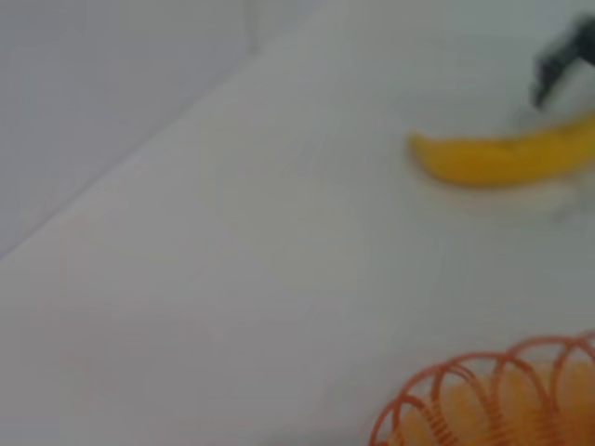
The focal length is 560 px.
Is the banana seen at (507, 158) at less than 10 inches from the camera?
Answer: no
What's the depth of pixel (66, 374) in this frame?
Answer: 14.3 inches
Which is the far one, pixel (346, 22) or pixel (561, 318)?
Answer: pixel (346, 22)
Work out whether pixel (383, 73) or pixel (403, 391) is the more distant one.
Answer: pixel (383, 73)
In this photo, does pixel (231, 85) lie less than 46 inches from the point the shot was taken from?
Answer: yes
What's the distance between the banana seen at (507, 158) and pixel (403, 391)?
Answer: 8.4 inches
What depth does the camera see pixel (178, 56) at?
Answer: 22.0 inches
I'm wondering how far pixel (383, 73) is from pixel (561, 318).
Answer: 13.4 inches
